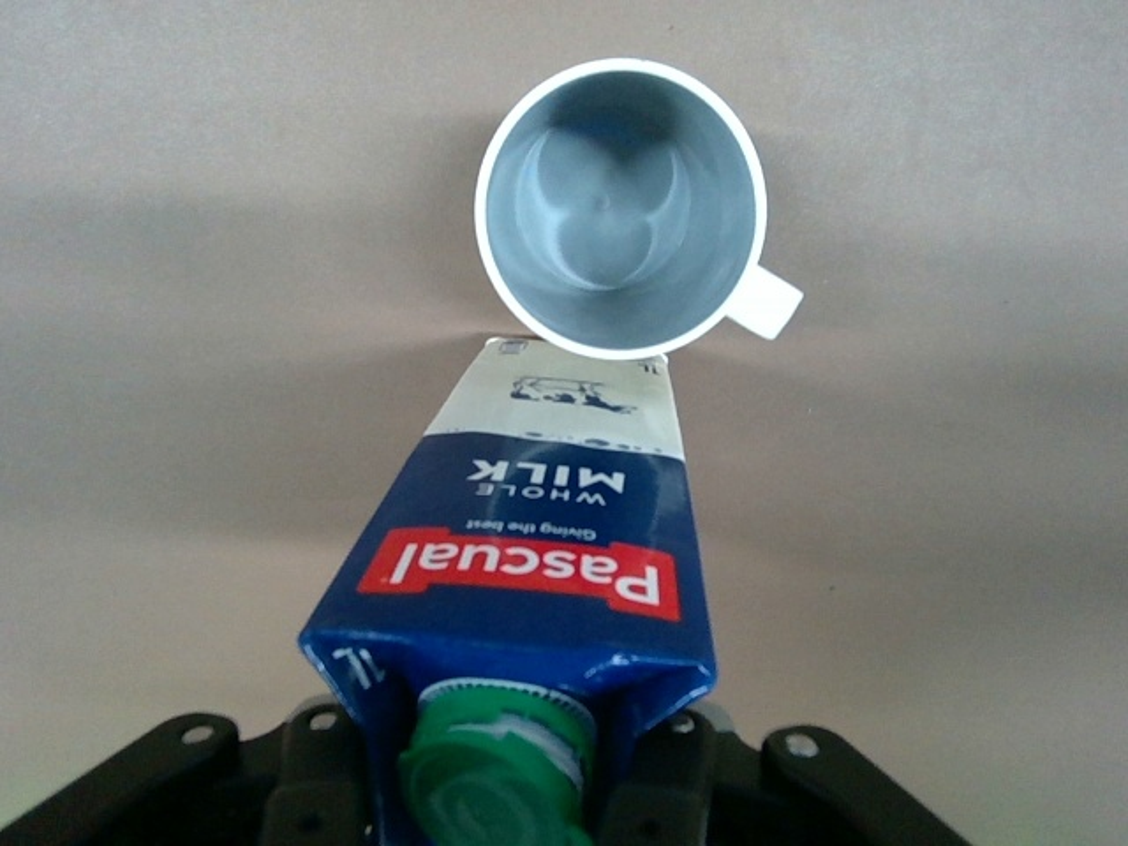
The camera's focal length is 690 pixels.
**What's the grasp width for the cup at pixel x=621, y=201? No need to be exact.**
Approx. 8 centimeters

